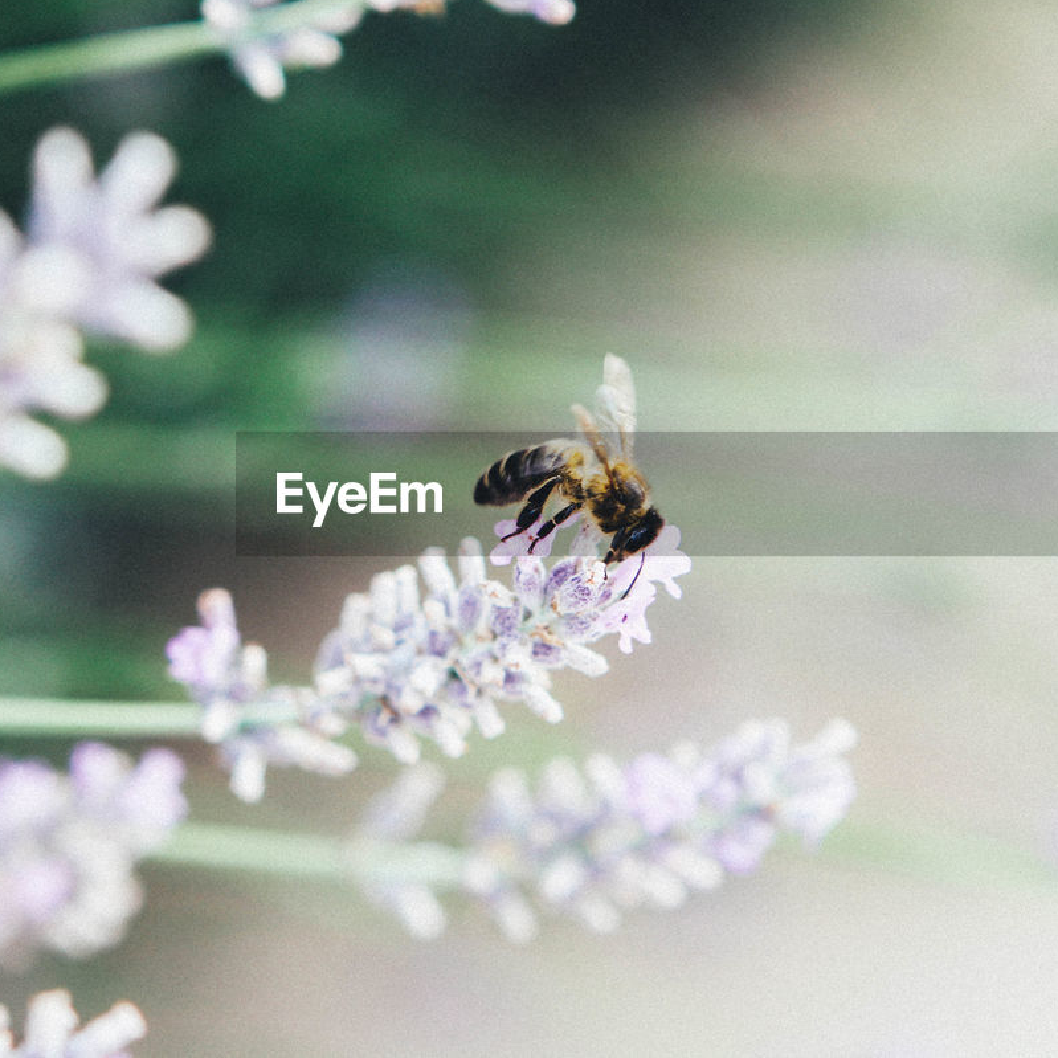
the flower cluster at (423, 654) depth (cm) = 10.0
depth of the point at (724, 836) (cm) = 11.4
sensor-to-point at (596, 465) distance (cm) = 13.0
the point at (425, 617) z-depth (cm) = 10.1
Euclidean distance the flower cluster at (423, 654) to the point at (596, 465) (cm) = 3.4
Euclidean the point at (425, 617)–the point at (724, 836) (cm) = 2.9
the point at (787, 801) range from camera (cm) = 11.3
